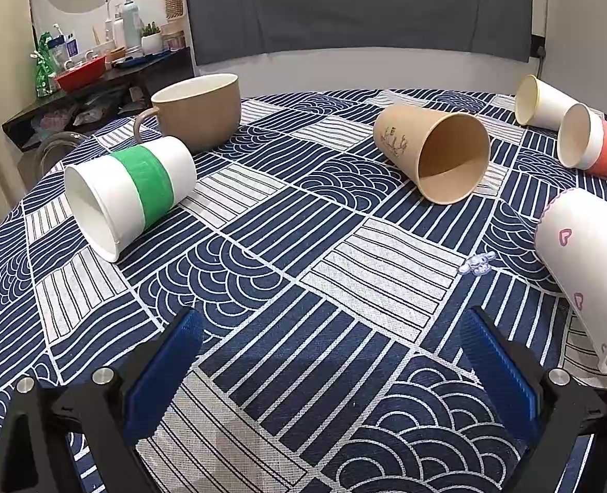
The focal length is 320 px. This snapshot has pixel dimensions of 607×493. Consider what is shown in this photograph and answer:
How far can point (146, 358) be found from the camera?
8.0 cm

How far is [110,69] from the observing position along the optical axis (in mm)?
749

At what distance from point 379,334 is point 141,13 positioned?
3.708 feet

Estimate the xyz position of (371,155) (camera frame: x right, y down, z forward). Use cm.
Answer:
(6.3, -8.4, 28.4)

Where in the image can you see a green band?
(149,184)

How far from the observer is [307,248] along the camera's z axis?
0.20 meters

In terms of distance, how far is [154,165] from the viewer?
0.658 ft

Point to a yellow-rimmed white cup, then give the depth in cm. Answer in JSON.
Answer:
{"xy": [540, 103], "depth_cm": 28.8}

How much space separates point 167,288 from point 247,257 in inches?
2.14

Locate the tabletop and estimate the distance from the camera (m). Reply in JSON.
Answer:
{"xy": [320, 349], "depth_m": 0.145}

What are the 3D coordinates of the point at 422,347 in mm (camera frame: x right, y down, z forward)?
(56, 49, 139)

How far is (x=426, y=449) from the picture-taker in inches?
4.06

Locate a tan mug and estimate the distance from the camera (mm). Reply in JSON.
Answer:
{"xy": [199, 111], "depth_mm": 280}

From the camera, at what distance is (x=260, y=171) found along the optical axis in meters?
0.28

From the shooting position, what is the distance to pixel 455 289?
6.40 inches

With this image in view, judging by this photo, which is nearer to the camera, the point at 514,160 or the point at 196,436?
the point at 196,436

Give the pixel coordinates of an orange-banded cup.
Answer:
(600,144)

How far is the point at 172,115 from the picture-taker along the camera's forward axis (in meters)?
0.28

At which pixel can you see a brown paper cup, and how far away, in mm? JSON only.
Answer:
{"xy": [434, 152], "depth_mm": 249}

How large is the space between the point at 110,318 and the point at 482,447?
20.3 cm

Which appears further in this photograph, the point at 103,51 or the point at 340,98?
the point at 103,51

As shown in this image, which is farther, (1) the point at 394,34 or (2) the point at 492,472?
(1) the point at 394,34

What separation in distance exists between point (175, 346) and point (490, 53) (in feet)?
3.86
